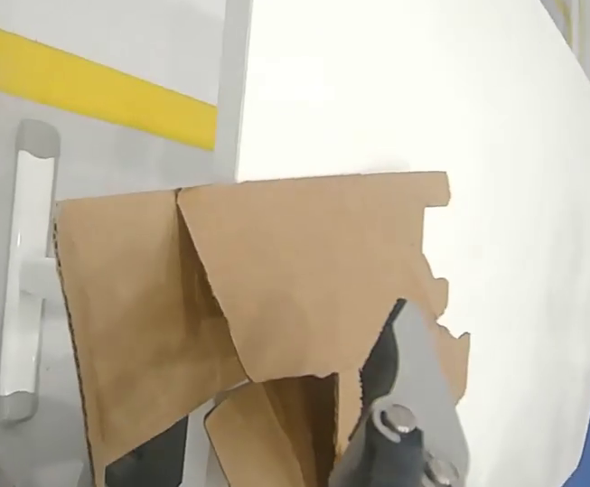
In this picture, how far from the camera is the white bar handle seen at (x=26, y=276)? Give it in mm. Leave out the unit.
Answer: 611
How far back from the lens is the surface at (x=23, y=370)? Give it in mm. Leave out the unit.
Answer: 612
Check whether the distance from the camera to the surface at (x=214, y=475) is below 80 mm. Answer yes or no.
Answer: No.
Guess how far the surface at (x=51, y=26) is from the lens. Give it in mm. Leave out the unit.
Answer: 672
